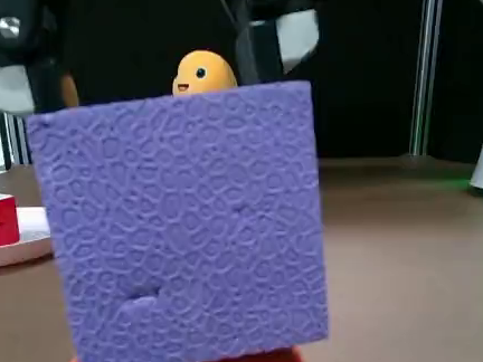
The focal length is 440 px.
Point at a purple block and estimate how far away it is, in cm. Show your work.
Pixel: (181, 200)
Edges: (54, 249), (319, 213)
Size in the image = √((319 - 54)² + (249 - 213)²) = 267 px
True size ≈ 5.6 cm
Depth = focal length × true size / size in the image = 440 × 5.6 / 267 = 9.2 cm
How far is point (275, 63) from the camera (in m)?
0.131
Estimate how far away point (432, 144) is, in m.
1.261
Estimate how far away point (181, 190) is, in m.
0.088
